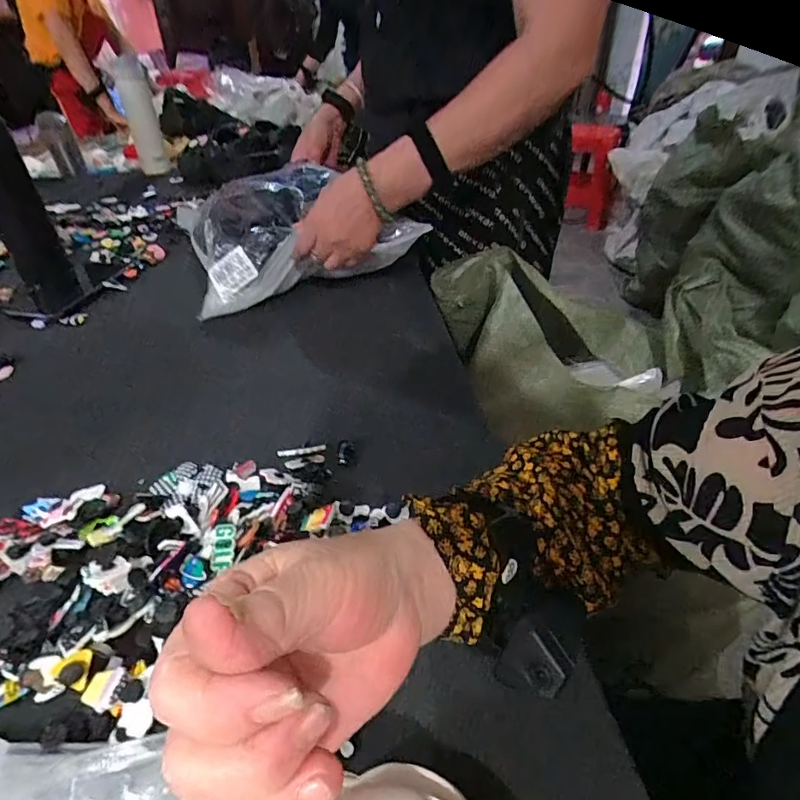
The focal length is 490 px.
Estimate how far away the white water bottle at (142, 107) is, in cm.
121.2
